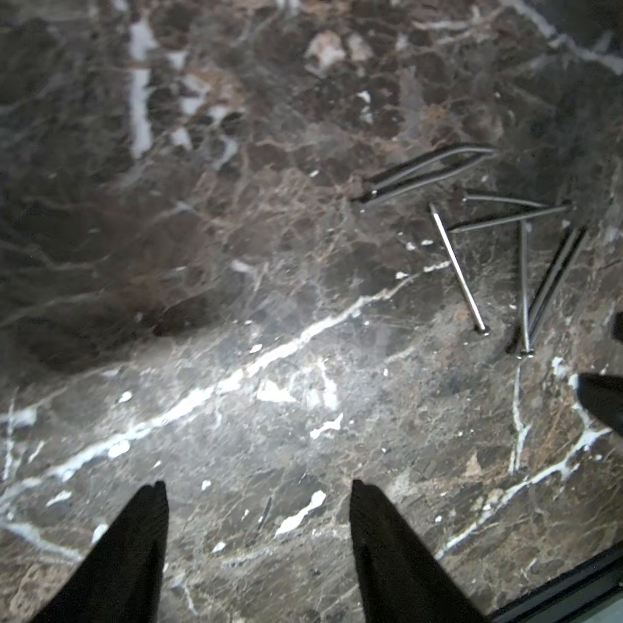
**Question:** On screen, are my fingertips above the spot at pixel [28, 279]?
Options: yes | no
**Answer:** no

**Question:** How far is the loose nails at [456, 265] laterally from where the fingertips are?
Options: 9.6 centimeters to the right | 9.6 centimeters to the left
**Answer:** 9.6 centimeters to the right

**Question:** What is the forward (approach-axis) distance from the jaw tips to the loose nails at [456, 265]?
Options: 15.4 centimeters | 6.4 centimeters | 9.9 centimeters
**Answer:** 9.9 centimeters

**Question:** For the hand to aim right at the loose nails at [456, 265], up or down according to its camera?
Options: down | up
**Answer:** up

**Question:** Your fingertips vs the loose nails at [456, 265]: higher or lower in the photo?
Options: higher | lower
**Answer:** lower

